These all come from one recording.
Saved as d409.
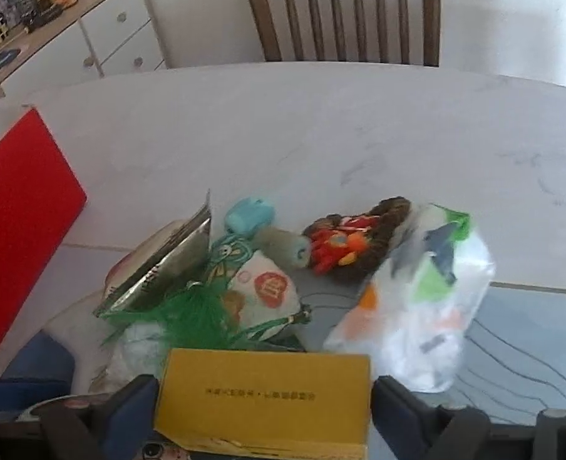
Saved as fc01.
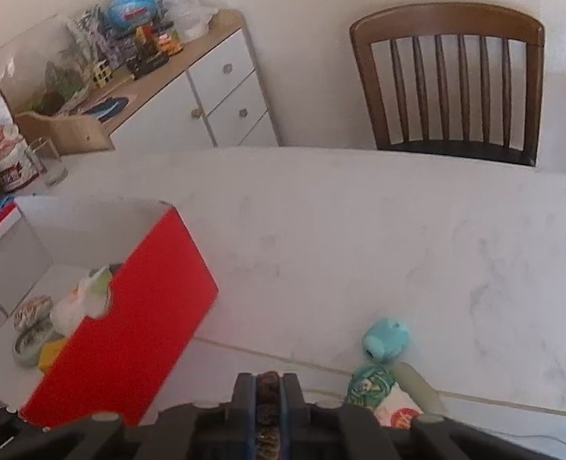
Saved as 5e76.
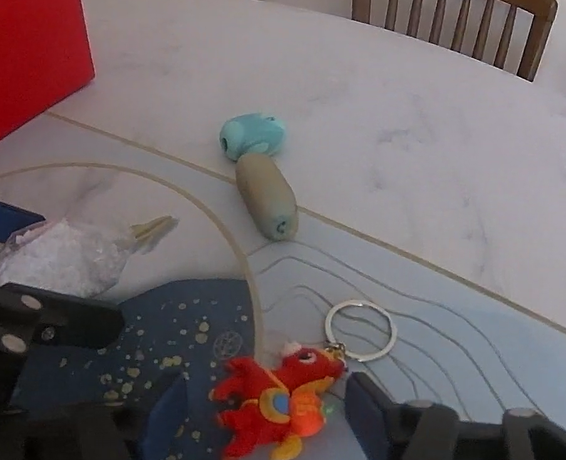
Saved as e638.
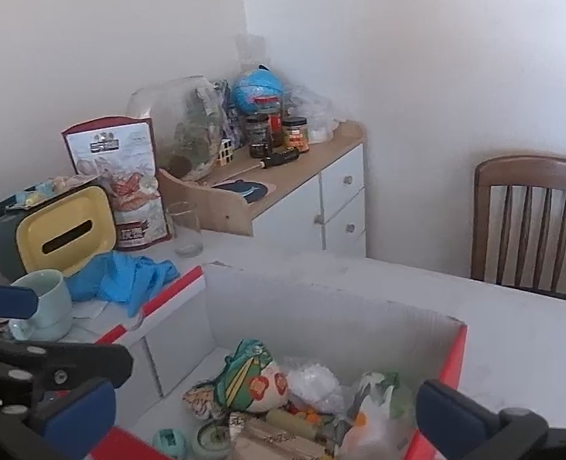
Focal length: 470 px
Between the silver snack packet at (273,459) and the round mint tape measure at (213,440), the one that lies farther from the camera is the round mint tape measure.
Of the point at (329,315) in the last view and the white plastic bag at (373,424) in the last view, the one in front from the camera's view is the white plastic bag at (373,424) in the last view.
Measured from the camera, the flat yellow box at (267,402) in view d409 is 12.6 cm away.
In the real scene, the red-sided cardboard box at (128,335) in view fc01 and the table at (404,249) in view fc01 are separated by 26.2 cm, point to point.
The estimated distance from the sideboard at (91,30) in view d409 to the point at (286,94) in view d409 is 74.1 cm.
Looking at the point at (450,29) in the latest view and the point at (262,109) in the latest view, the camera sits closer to the point at (450,29) in the latest view.
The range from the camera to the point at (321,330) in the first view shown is 28.0 cm.
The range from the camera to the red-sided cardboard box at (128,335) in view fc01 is 34.4 cm.
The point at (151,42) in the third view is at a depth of 41.7 cm.
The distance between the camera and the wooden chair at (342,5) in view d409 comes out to 104.7 cm.
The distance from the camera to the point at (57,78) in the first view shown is 88.2 cm.
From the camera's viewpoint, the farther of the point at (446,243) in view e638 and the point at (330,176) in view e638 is the point at (446,243) in view e638.
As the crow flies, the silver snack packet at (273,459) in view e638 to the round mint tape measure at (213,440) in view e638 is 10.2 cm.
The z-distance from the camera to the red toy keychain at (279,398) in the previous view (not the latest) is 14.7 cm.
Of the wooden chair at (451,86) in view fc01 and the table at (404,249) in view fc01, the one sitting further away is the wooden chair.
